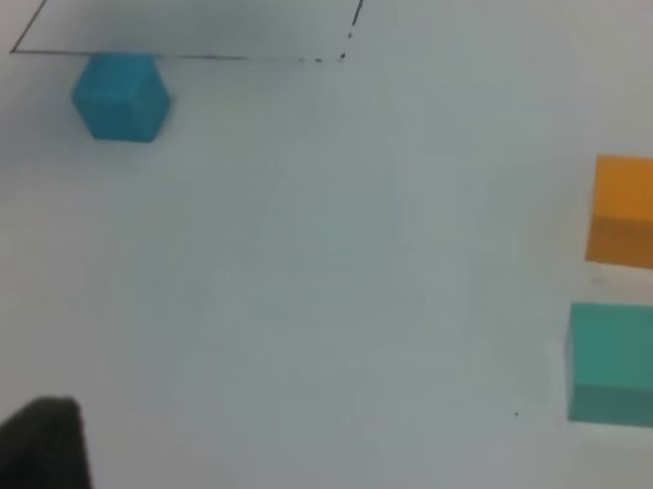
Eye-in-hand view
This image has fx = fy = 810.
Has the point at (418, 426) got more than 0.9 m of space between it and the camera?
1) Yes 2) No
2
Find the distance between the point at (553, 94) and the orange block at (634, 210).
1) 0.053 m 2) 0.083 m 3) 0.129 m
3
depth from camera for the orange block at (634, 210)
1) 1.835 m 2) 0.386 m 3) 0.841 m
2
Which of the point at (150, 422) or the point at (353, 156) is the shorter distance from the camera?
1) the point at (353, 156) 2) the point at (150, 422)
2
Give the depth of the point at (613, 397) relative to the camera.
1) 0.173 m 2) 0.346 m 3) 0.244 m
2
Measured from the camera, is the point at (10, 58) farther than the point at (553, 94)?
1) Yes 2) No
1
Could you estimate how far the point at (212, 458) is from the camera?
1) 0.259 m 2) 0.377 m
2
